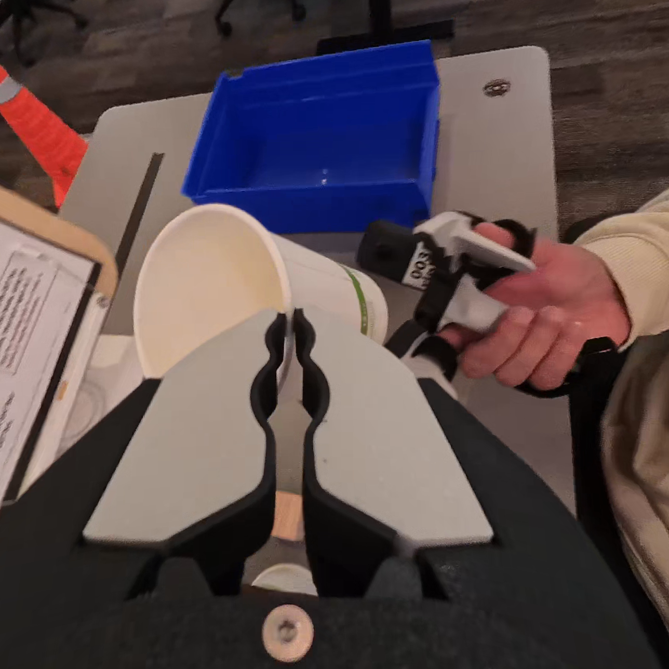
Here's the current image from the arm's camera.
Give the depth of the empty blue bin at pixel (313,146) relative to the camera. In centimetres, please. around 62.8 centimeters
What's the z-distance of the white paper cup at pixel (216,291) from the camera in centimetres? around 17.4 centimeters
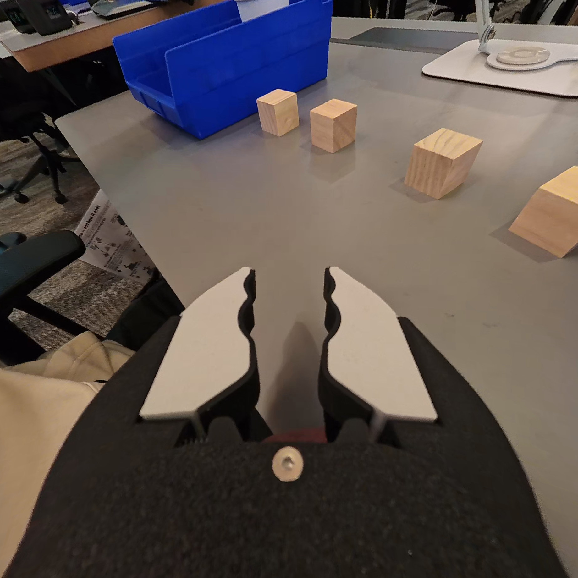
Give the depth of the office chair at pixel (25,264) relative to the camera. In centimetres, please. around 32.7 centimeters
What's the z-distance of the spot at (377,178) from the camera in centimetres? around 26.6 centimeters
